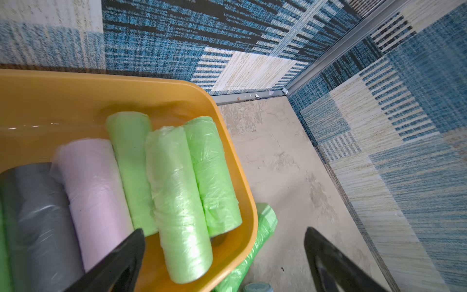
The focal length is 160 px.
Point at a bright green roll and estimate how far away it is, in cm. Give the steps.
Position in the image: (185, 242)
Endpoints: (155, 209), (199, 199)
Apparent span = sqrt((199 - 155)^2 + (209 - 199)^2) = 45 px
Actual span ≈ 4.4 cm
Depth = focal length * actual span / apparent span = 160 * 4.4 / 45 = 15.6 cm
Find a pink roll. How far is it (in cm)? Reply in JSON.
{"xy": [85, 167], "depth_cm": 15.6}
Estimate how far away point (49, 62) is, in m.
0.180
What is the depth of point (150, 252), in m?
0.202
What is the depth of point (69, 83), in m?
0.170
